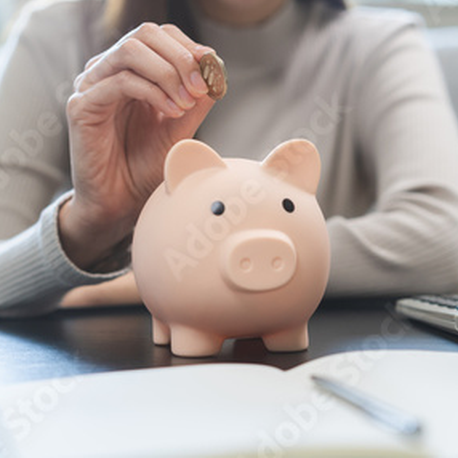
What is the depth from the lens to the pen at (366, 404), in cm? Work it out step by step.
Opposite edges: (310, 376), (420, 432)
Physical span parallel to the image plane ≈ 5.3 cm
Span in the image = √((420 - 310)² + (432 - 376)²) = 123 px
Focal length ≈ 770 px
Depth = focal length · physical span / span in the image = 770 · 5.3 / 123 = 33.2 cm
